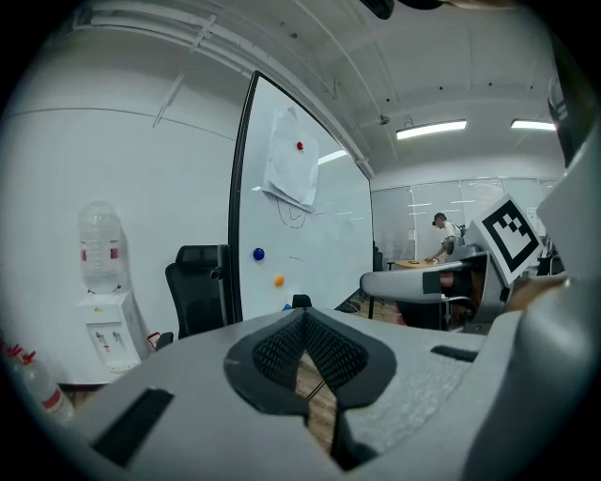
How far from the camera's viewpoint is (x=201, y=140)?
3.063ft

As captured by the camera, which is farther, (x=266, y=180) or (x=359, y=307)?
(x=359, y=307)

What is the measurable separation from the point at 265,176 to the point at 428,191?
12.073 ft

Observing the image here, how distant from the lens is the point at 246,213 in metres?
0.306

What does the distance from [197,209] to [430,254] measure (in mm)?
3958

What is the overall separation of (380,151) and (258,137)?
12.703ft

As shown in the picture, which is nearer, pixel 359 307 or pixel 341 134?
pixel 341 134

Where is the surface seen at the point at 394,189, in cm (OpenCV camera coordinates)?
(219.7, -117.2, 287.8)

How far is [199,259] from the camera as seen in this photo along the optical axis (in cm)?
86.5

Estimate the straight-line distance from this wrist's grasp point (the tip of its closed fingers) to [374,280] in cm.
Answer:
7.1

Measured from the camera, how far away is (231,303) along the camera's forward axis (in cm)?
26.2

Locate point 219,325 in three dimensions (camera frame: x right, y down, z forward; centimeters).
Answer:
(-62.6, 66.2, 90.0)

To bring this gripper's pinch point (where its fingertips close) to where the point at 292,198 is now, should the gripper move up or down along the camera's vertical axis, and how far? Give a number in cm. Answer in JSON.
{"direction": "up", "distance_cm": 17.4}

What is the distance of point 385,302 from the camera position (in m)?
2.328

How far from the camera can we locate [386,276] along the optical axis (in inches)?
4.88

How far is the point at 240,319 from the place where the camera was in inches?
11.03

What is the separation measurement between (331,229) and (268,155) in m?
0.382

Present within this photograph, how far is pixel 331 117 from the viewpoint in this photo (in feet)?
4.912

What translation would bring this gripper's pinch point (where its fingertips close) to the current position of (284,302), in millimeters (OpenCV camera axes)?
(-57, 126, 273)

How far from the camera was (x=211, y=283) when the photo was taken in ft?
2.994

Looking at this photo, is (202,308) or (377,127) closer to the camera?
(202,308)

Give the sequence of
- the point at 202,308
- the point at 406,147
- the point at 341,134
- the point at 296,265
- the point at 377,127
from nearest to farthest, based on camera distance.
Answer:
the point at 296,265 → the point at 202,308 → the point at 341,134 → the point at 377,127 → the point at 406,147

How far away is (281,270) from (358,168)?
0.973 metres

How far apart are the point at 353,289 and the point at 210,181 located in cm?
135.8

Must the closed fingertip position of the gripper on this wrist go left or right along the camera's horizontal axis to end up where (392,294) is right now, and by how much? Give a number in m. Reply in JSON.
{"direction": "right", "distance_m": 0.079}

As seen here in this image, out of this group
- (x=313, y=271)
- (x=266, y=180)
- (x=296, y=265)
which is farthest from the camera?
(x=313, y=271)

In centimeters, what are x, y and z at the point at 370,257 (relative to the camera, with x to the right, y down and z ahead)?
(58.4, 15.8, 112.1)
